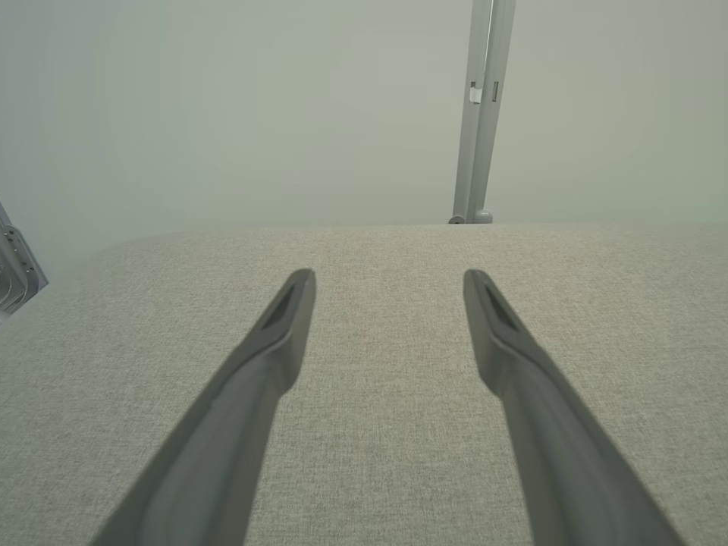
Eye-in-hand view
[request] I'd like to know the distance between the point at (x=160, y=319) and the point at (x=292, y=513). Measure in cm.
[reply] 21 cm.
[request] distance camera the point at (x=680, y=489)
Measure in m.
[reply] 0.20 m.
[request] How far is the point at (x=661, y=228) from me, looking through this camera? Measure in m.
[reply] 0.46 m.
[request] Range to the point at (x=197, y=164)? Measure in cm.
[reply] 74 cm.
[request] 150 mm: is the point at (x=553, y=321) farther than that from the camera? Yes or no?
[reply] Yes.
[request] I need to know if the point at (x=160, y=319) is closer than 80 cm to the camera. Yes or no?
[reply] Yes.
